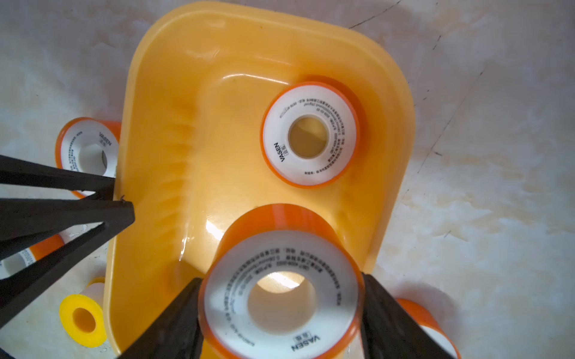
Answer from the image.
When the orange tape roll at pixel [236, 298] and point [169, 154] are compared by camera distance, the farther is point [169, 154].
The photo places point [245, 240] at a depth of 85 mm.
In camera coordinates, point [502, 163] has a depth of 157 mm.
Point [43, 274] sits 107 mm from the camera.
